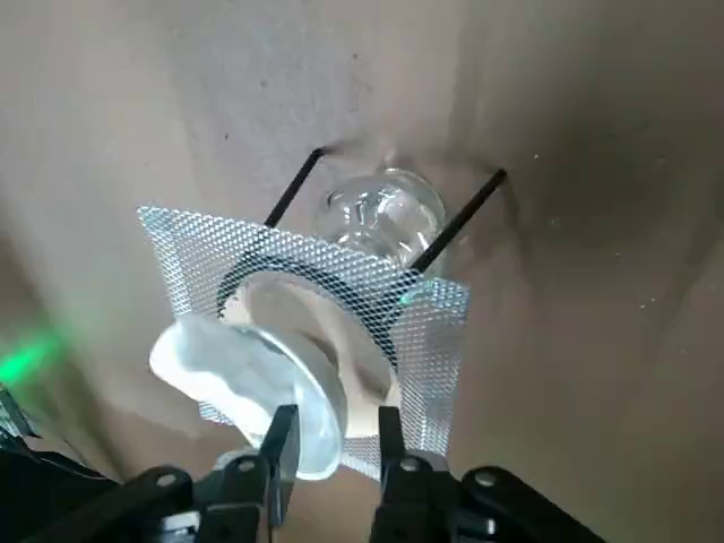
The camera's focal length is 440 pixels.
Wrist image vertical direction from the tool axis for the crucible located at (319, 398) = up
the crucible located at (319, 398) lateral offset from the fingertips (centimetres; count right as positive) = -0.7
